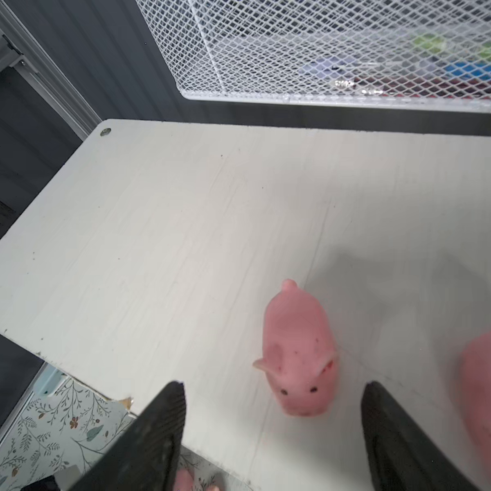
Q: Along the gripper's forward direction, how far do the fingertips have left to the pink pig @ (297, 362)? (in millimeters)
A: 13 mm
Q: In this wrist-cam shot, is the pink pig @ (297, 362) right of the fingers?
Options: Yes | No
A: Yes
